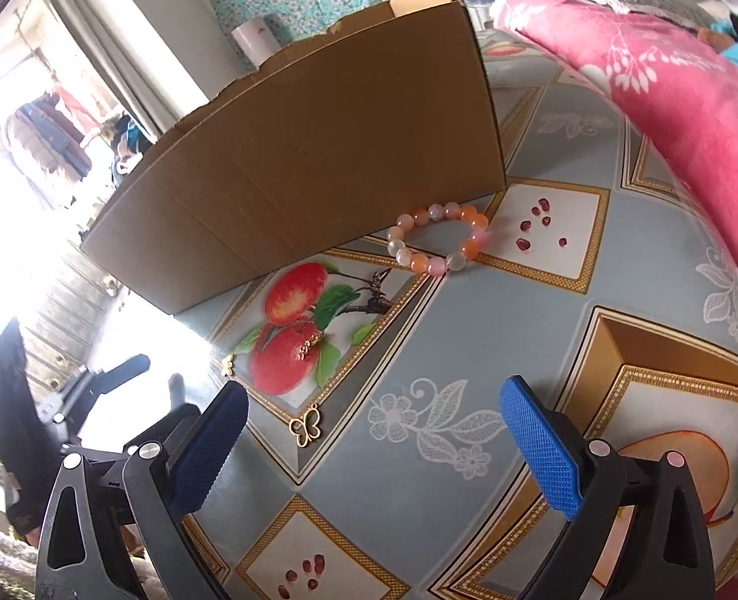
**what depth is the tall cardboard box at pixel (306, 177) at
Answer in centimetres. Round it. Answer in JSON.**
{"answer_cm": 15}

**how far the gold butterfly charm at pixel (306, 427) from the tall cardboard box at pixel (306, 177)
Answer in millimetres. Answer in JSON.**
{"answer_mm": 122}

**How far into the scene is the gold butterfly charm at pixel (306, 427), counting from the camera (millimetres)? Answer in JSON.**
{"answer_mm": 138}

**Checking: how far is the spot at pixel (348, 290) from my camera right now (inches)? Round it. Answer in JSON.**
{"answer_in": 7}

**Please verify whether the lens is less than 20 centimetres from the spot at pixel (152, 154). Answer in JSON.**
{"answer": false}

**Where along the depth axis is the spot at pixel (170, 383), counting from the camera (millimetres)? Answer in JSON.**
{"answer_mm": 203}

